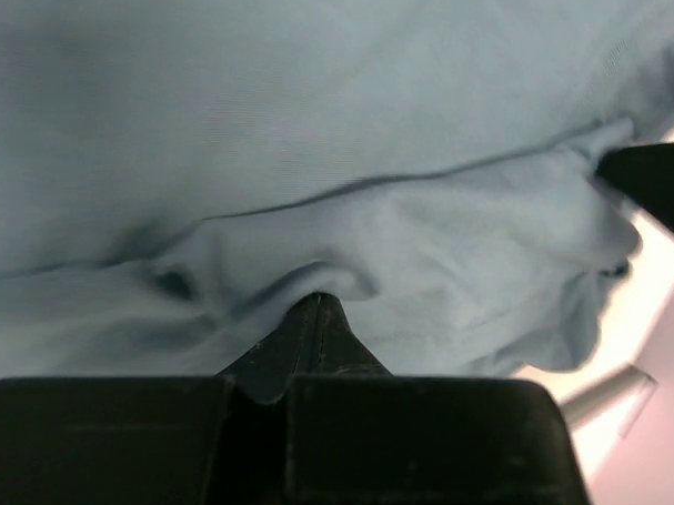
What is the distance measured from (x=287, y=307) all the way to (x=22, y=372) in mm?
74

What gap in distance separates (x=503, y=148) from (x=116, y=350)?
0.155m

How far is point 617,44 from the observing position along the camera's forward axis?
0.179m

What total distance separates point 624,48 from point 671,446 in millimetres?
488

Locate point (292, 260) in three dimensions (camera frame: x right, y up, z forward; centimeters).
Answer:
(-1.4, -0.3, 14.0)

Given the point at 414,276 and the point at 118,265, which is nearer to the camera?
the point at 118,265

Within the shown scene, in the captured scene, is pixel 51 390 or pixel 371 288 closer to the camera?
pixel 51 390

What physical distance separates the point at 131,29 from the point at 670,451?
24.63 inches

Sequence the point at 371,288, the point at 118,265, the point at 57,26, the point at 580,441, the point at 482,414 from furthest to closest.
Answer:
the point at 580,441 > the point at 371,288 > the point at 118,265 > the point at 57,26 > the point at 482,414

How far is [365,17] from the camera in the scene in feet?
0.392

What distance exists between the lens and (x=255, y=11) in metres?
0.105

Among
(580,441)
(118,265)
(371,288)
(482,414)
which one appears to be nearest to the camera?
(482,414)

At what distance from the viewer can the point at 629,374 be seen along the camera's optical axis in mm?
458

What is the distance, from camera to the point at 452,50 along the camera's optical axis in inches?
5.48

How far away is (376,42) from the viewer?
124mm

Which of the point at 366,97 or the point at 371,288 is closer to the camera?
the point at 366,97

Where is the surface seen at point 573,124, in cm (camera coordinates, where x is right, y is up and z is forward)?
(10.2, 5.5, 18.8)

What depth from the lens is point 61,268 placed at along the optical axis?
107 millimetres

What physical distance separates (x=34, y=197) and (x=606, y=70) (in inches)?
8.28

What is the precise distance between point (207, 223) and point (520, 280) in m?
0.155

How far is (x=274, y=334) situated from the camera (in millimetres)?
105

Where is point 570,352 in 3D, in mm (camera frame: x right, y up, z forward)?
(140, -60, 260)

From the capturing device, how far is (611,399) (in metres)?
0.440
